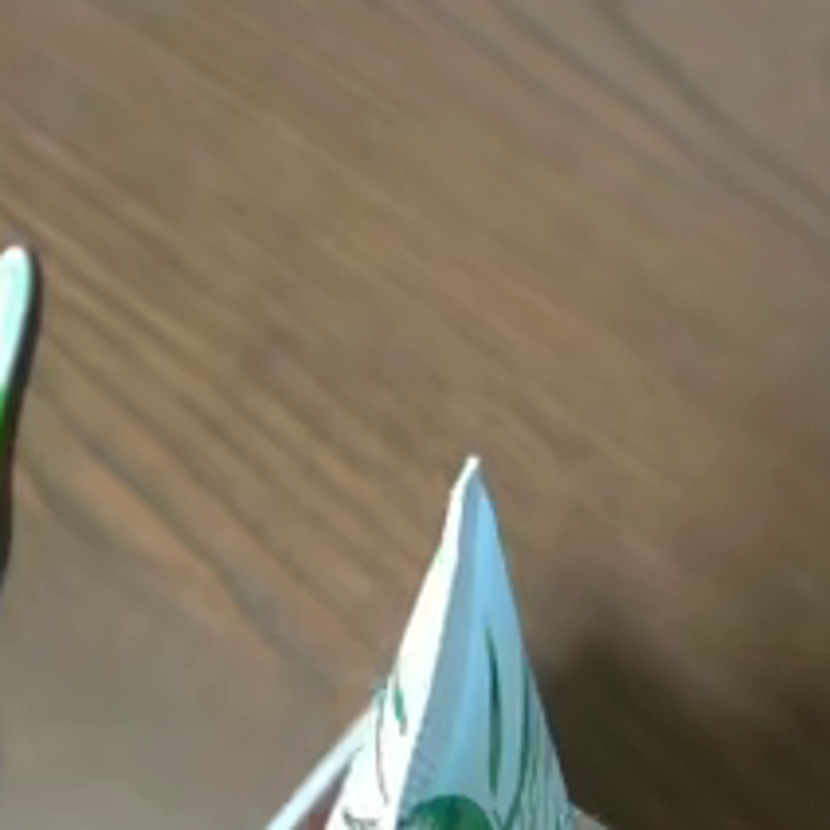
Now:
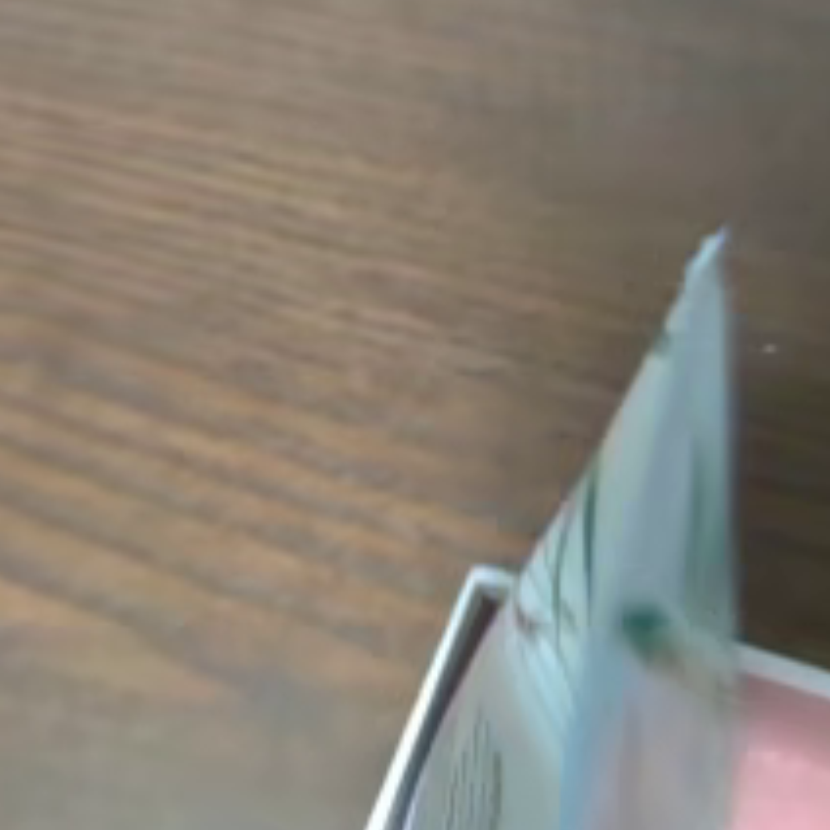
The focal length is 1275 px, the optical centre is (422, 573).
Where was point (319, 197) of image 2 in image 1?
[504, 317]
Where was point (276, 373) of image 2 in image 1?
[414, 438]
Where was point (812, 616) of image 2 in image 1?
[742, 794]
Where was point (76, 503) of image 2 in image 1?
[225, 473]
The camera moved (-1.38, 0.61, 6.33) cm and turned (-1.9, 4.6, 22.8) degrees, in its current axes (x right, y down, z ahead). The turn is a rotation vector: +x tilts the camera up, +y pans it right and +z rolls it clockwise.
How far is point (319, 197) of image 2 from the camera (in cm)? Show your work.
Match in image 1: (504, 317)
Lens distortion: small
With the camera's turn undone = (504, 317) rotated by (1.9, -4.6, -22.8) degrees = (290, 282)
Disparity in y = 282 - 197 = 85 px
Pixels from centre = 282 - 573 = -291 px
Depth = (focal length * move down - pixels from centre * move ahead) / disparity = (1275 * 0.61 - (-291) * 6.33) / 85 = (777.75 - (-1842.03)) / 85 = 2619.78 / 85 = 30.8 cm
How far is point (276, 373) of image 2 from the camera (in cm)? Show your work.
Match in image 1: (414, 438)
Lens distortion: small
With the camera's turn undone = (414, 438) rotated by (1.9, -4.6, -22.8) degrees = (253, 429)
Disparity in y = 429 - 373 = 56 px
Pixels from centre = 429 - 573 = -144 px
Depth = (focal length * move down - pixels from centre * move ahead) / disparity = (1275 * 0.61 - (-144) * 6.33) / 56 = (777.75 - (-911.52)) / 56 = 1689.27 / 56 = 30.2 cm
